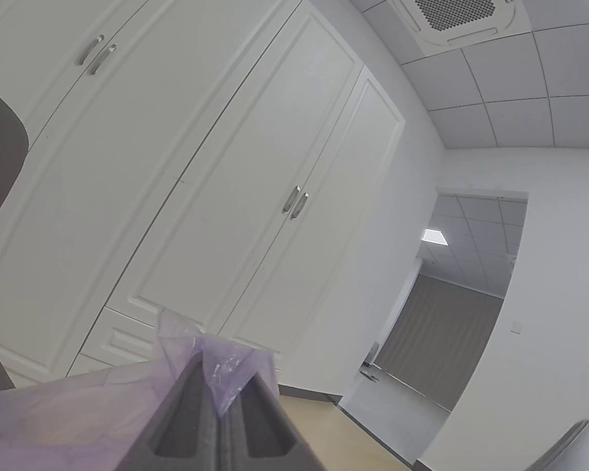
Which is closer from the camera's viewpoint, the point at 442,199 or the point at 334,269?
the point at 334,269

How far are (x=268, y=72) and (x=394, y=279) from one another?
2.234 m

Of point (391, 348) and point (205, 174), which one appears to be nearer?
point (205, 174)

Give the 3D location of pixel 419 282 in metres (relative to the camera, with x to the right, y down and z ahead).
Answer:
(3.318, 1.226, 6.979)

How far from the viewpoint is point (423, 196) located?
8.630 ft

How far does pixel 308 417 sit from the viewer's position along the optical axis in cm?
182.5

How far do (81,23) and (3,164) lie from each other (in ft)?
1.601

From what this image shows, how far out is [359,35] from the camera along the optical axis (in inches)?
70.53

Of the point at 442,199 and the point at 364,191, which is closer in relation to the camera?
the point at 364,191

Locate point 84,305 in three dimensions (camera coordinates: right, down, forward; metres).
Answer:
(-0.582, 0.217, 0.587)

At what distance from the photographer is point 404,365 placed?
617.5 cm

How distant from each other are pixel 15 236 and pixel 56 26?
60.0cm

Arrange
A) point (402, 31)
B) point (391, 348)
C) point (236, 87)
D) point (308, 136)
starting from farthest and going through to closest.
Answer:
point (391, 348) > point (402, 31) > point (308, 136) > point (236, 87)

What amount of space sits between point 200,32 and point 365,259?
1938mm

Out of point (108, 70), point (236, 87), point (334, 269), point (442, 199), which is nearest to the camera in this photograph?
point (108, 70)

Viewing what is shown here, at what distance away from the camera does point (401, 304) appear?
6.521 metres

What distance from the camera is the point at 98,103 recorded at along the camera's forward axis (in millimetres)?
517

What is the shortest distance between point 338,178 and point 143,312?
34.33 inches

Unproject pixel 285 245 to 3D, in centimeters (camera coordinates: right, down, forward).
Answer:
(-3.2, 3.6, 98.0)

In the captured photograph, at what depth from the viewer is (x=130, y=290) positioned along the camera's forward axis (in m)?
0.667

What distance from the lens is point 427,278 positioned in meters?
6.866

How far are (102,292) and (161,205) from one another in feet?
1.027

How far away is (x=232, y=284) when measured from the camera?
87.7cm
